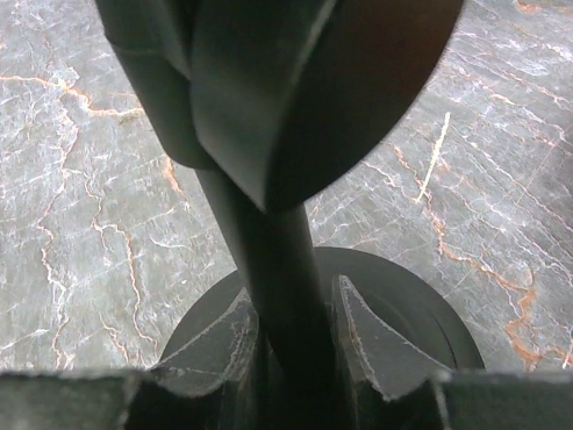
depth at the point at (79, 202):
9.2in
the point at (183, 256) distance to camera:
8.0in
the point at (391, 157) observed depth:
9.0in
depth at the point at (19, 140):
10.7in
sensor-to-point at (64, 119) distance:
11.1in
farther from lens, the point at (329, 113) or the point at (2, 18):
The point at (2, 18)
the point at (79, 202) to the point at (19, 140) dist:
3.0in
